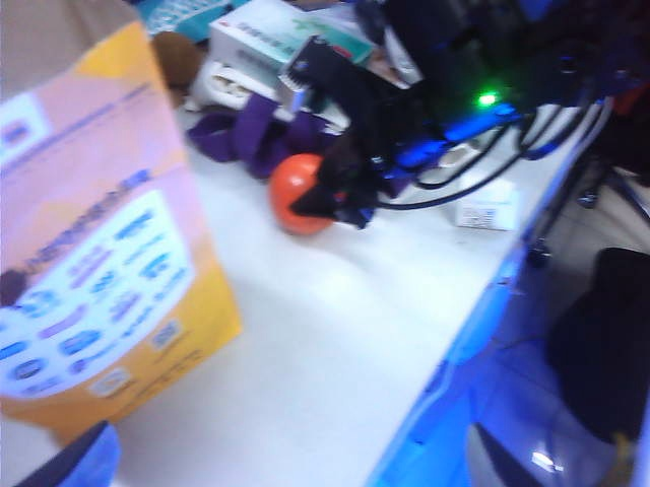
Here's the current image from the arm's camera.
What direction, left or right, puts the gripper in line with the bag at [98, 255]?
Should be left.
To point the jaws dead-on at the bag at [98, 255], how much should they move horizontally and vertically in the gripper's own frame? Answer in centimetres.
The in-plane displacement from the gripper axis to the bag at [98, 255] amounts to 10.3 centimetres to the left and 3.1 centimetres down.
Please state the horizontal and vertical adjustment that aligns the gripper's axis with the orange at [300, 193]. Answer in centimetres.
Shift 2.4 centimetres to the left and 8.2 centimetres down.
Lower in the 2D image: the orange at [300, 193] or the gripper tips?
The gripper tips are lower in the 2D image.
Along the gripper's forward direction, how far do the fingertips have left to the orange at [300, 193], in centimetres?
That'd be 32.3 centimetres.
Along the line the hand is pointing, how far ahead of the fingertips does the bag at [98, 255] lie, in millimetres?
I'd say 123 millimetres.
